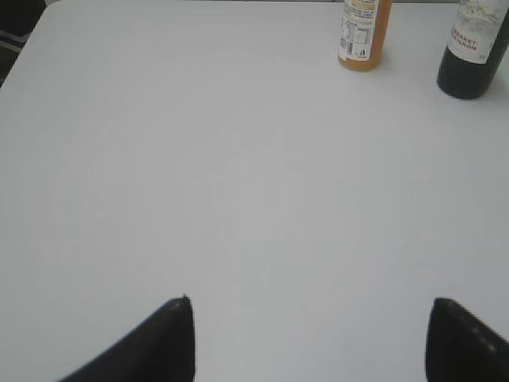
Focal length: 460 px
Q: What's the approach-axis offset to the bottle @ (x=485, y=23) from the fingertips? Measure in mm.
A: ~379 millimeters.
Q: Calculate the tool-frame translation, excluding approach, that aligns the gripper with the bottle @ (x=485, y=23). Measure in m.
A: 0.171 meters right, 0.085 meters up.
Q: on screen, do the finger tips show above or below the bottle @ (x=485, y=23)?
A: Below.
